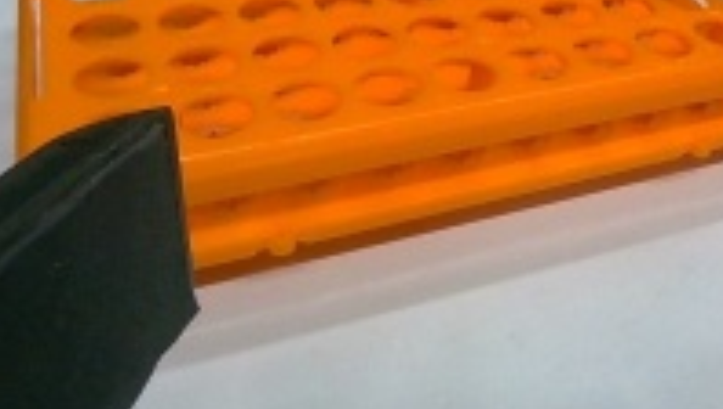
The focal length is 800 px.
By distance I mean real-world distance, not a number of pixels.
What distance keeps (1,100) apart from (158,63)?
0.293 feet

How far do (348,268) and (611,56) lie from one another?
0.10 m

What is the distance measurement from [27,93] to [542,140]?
137mm

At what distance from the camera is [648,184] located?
0.26m

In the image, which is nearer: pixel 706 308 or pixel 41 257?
pixel 41 257

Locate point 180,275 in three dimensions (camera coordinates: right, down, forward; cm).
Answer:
(-1.8, 0.7, 8.9)

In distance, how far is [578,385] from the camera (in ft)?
0.68

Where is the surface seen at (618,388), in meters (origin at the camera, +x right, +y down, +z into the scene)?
(0.067, 0.048, 0.204)

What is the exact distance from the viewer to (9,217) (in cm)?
7.0

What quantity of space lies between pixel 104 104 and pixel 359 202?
0.07 m

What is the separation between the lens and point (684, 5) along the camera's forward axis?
26.0 centimetres

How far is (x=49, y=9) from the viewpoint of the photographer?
0.24 metres

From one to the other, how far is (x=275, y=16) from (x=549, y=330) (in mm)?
123

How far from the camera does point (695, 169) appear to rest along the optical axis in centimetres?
26.1

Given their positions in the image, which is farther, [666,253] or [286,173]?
[666,253]

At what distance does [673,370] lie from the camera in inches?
8.18

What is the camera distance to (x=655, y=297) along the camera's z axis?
0.735 ft

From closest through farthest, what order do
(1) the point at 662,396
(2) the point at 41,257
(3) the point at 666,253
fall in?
(2) the point at 41,257, (1) the point at 662,396, (3) the point at 666,253

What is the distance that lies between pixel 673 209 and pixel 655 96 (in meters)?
0.04

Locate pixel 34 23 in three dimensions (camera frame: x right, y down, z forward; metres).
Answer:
(-0.089, -0.051, 0.234)

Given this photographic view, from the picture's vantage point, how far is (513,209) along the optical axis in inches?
9.80

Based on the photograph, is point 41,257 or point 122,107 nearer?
point 41,257

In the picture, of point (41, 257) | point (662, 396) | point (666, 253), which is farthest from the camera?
point (666, 253)
